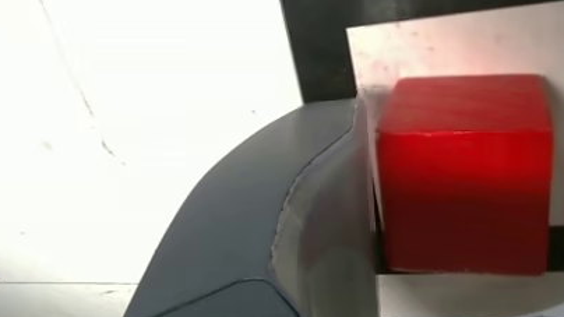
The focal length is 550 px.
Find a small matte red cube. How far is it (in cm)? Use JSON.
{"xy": [465, 141], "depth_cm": 12.3}
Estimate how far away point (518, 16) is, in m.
0.147
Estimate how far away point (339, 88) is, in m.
0.167
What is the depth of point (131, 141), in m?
0.191
